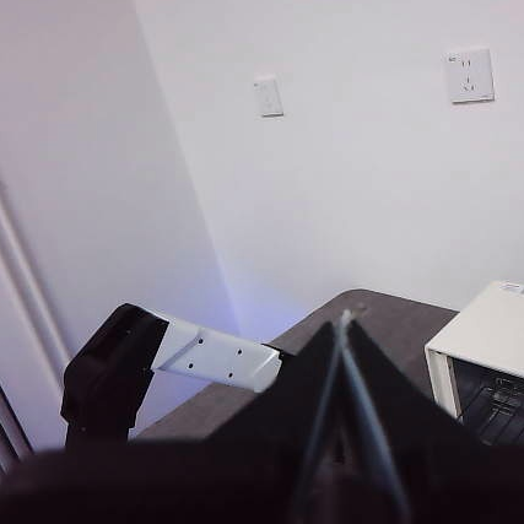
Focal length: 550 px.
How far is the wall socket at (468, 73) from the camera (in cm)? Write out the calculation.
True size ≈ 8.4 cm
Opposite edges: (466, 51), (471, 101)
Size in the image = sqrt((471 - 466)^2 + (101 - 51)^2) = 50 px
Distance = focal length * true size / size in the image = 550 * 8.4 / 50 = 92.4 cm
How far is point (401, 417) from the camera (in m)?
0.086
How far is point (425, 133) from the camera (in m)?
1.052
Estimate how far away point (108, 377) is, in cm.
41.4
